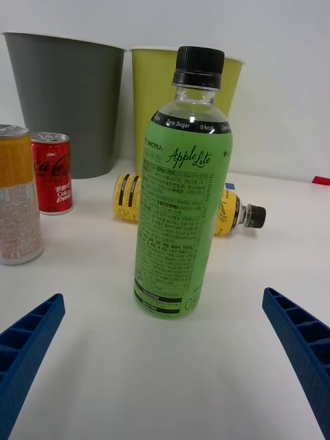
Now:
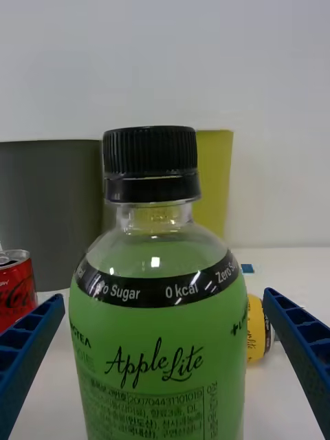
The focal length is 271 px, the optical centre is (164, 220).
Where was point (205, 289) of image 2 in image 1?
[216, 130]
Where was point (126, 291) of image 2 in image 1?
[183, 124]
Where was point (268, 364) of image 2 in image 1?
[232, 238]
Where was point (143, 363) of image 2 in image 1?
[186, 156]
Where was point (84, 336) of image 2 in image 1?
[159, 145]
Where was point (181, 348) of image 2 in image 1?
[202, 151]
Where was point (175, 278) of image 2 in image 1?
[205, 122]
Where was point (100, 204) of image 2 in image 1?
[116, 111]
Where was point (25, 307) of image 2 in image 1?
[63, 178]
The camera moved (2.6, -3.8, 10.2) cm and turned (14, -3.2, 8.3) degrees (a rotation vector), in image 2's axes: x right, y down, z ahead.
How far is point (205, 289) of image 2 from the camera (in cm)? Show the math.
In image 1: (216, 130)
Lens distortion: small
Corrected for the turn = (216, 130) rotated by (-14, 3.2, -8.3) degrees = (220, 191)
Shift in y = 191 - 289 = -98 px
Pixels from centre = 191 - 220 = -29 px
Depth = (focal length × move down - pixels from centre × move ahead) / shift = (271 × (-3.8) - (-29) × 10.2) / (-98) = (-1029.8 - (-295.8)) / (-98) = -734 / (-98) = 7.5 cm
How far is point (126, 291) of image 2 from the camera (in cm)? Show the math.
In image 1: (183, 124)
Lens distortion: small
Corrected for the turn = (183, 124) rotated by (-14, 3.2, -8.3) degrees = (188, 191)
Shift in y = 191 - 291 = -100 px
Pixels from centre = 191 - 220 = -29 px
Depth = (focal length × move down - pixels from centre × move ahead) / shift = (271 × (-3.8) - (-29) × 10.2) / (-100) = (-1029.8 - (-295.8)) / (-100) = -734 / (-100) = 7.3 cm
